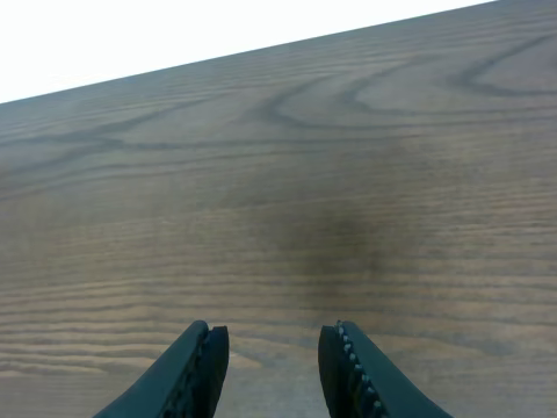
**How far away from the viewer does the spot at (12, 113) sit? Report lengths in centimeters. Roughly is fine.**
The camera is 50 centimeters from the spot at (12, 113).

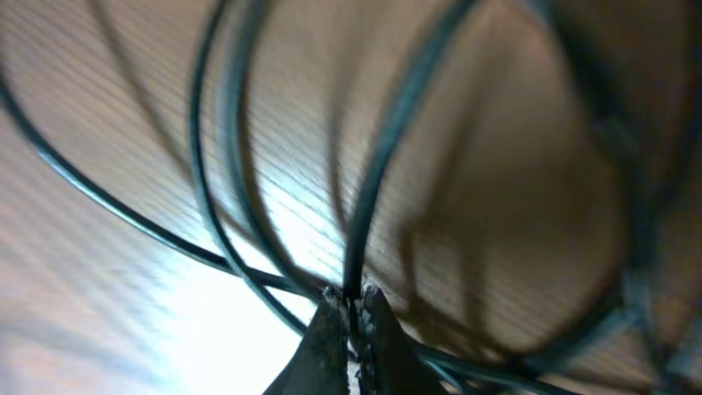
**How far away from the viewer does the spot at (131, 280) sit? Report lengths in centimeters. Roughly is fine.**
The camera is 15 centimeters from the spot at (131, 280).

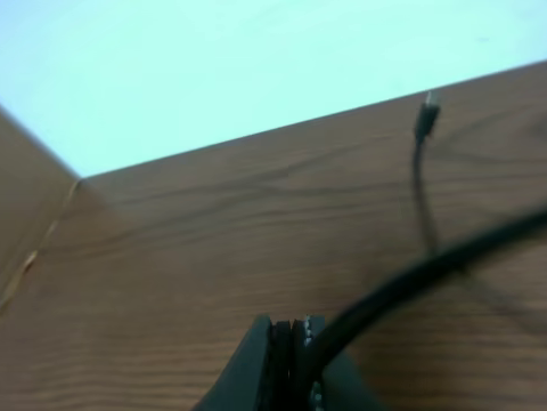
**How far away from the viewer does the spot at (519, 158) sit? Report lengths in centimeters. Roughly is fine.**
The camera is 31 centimeters from the spot at (519, 158).

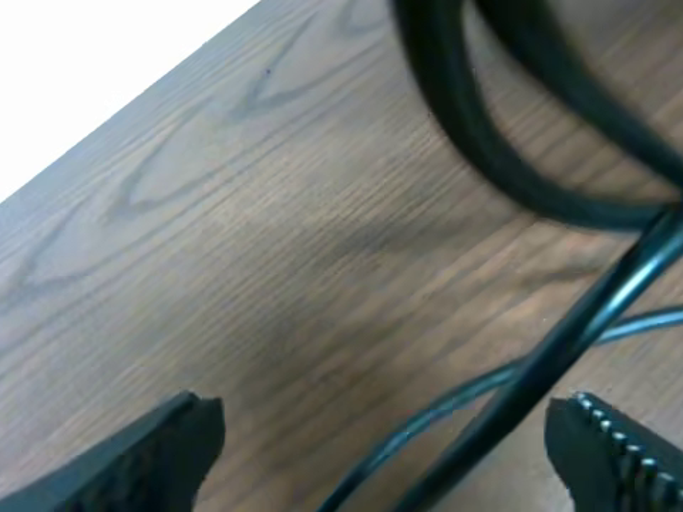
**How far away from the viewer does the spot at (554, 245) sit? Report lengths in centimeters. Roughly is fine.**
The camera is 21 centimeters from the spot at (554, 245).

